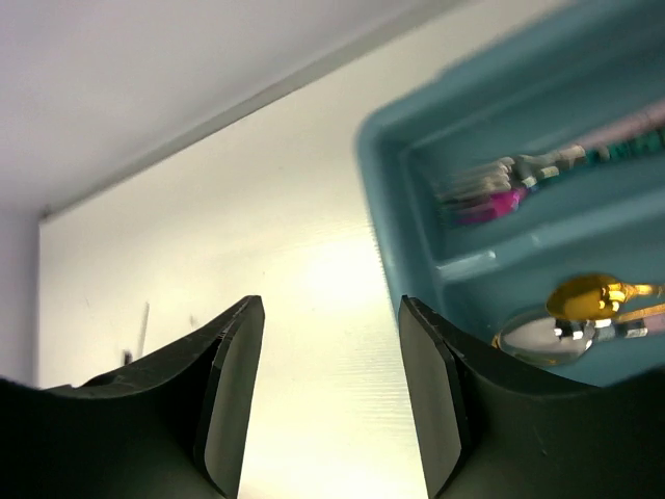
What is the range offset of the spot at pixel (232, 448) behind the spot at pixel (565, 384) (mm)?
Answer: 37
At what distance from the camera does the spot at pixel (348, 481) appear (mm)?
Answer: 402
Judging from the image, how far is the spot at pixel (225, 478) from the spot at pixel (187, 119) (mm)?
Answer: 575
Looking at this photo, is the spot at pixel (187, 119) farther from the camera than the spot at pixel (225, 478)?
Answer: Yes.
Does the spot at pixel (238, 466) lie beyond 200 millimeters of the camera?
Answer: No.
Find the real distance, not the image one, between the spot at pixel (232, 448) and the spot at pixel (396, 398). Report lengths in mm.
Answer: 309
